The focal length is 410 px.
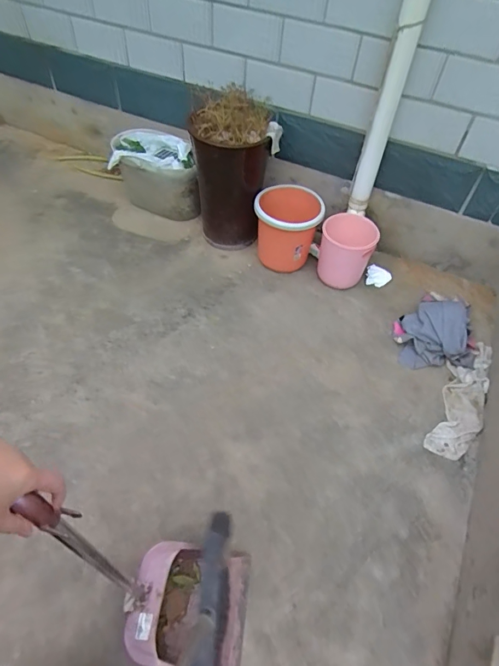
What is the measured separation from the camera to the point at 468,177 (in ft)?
4.789

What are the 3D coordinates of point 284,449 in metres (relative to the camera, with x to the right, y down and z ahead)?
(0.110, 0.363, 1.270)

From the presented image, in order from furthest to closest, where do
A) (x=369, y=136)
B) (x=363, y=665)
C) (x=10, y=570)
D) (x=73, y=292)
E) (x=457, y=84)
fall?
(x=73, y=292) → (x=369, y=136) → (x=457, y=84) → (x=10, y=570) → (x=363, y=665)

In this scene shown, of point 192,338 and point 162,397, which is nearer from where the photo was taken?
point 162,397

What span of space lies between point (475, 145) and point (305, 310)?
79.9 cm

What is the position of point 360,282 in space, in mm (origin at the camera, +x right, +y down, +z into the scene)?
(470, -214, 1719)

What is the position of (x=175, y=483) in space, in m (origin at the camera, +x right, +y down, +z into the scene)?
(-0.218, 0.447, 1.206)

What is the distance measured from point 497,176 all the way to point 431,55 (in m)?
0.464

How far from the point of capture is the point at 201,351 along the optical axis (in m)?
1.498

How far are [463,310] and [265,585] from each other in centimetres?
112.8

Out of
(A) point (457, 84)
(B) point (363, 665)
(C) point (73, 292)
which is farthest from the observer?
(C) point (73, 292)

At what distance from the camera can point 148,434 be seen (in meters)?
1.307

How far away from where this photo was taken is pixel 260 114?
1469mm

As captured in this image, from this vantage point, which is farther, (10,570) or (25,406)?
(25,406)

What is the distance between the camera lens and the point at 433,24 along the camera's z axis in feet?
3.972

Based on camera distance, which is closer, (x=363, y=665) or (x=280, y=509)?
(x=363, y=665)

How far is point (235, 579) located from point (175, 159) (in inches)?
61.20

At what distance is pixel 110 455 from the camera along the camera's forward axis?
4.137ft

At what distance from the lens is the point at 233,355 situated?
1.483 meters

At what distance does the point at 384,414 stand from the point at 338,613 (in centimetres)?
58.9

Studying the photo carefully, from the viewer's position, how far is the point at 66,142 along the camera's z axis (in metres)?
2.133

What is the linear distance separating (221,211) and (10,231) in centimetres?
95.2

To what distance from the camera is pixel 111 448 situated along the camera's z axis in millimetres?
1273
